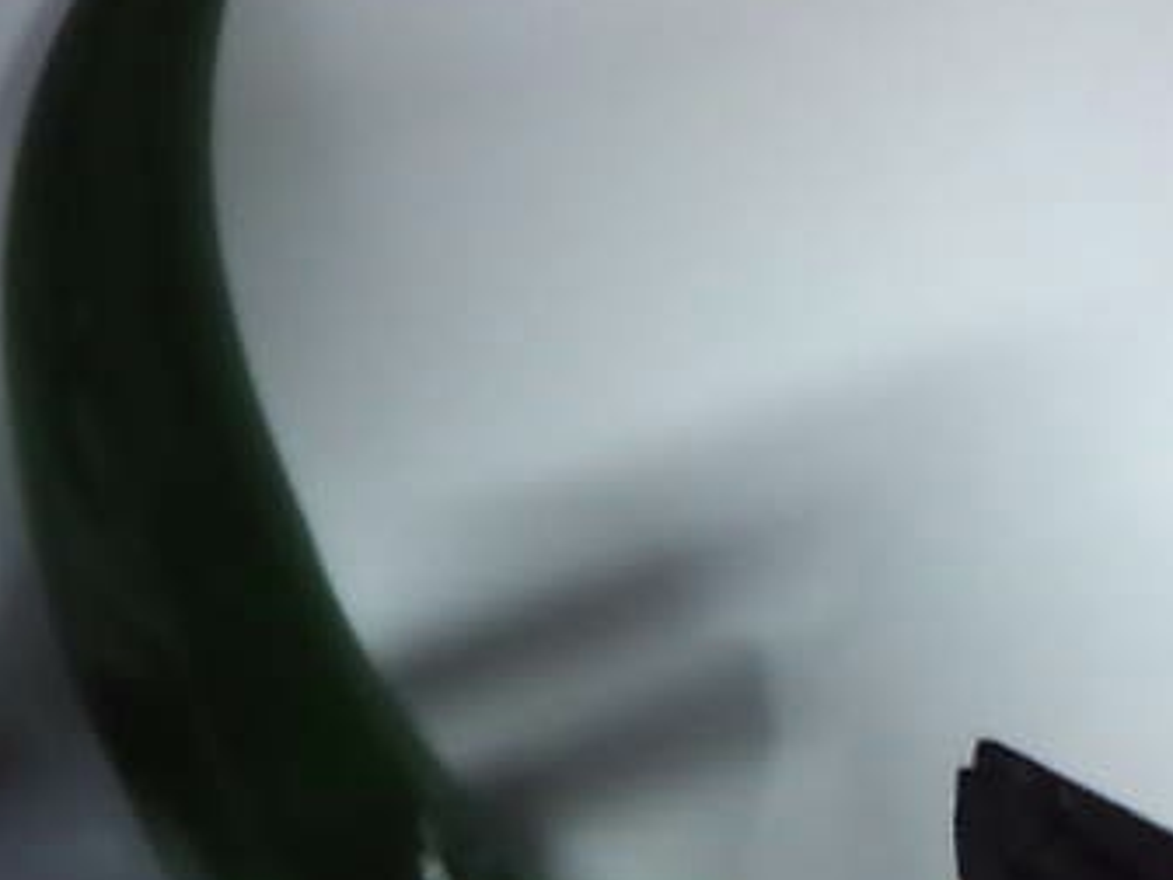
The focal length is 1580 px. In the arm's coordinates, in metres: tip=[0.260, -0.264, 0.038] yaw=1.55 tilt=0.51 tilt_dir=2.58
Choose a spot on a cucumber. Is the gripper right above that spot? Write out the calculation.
Cucumber: pixel (225, 626)
Spot straight below the gripper: (437, 804)
Error right in the picture ≈ -0.019 m
Error up in the picture ≈ 0.016 m
Picture right, in the arm's axes = (cos(yaw), sin(yaw)) = (cos(1.55), sin(1.55)) = (0.021, 1.000)
Picture up, in the arm's axes = (-sin(yaw), cos(yaw)) = (-1.000, 0.021)
Move = error right · picture right + error up · picture up = -0.019 · (0.021, 1.000) + 0.016 · (-1.000, 0.021) = (-0.016, -0.019) m
Goal = tip + move = (0.260, -0.264) + (-0.016, -0.019) = (0.244, -0.283) m
Length of the move = √((-0.016)² + (-0.019)²) = 0.025 m
Lined up (within 0.02 m)? 0.025 ≥ 0.02, so no
